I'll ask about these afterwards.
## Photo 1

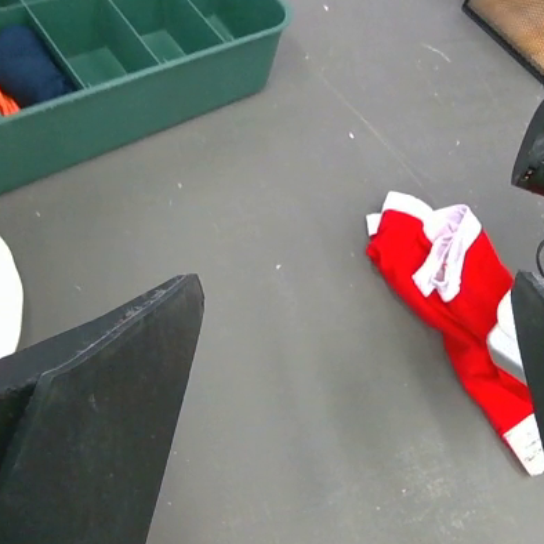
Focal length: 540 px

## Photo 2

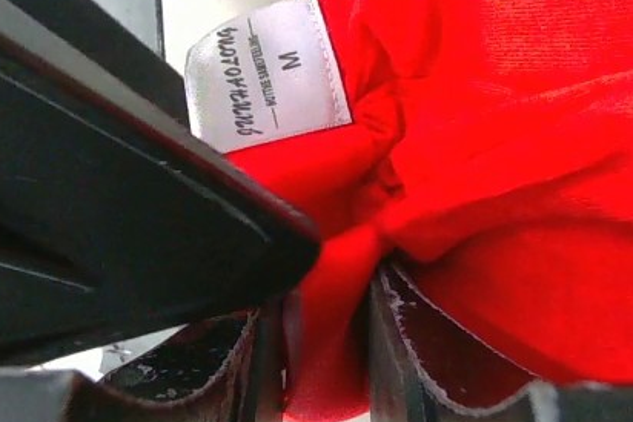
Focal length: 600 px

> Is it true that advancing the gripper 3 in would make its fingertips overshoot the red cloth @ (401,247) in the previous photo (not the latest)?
Nope
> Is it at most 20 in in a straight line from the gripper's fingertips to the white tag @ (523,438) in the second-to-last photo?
Yep
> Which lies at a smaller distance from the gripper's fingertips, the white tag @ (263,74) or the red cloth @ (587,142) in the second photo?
The white tag
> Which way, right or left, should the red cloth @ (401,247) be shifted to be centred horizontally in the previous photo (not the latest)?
Left
